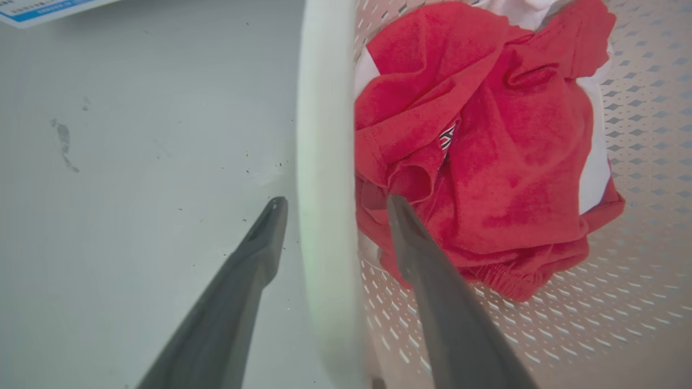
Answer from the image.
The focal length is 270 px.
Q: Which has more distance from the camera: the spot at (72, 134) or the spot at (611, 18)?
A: The spot at (72, 134) is farther.
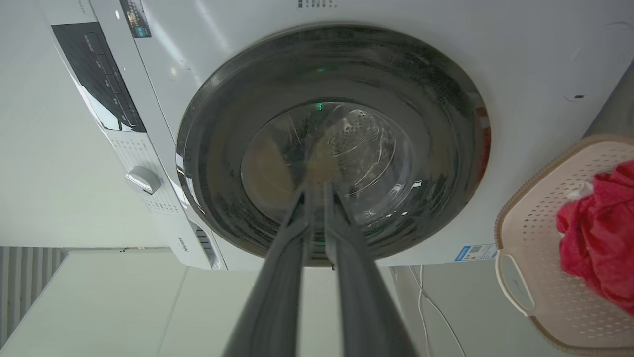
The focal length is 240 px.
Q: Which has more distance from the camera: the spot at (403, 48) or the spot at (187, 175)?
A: The spot at (187, 175) is farther.
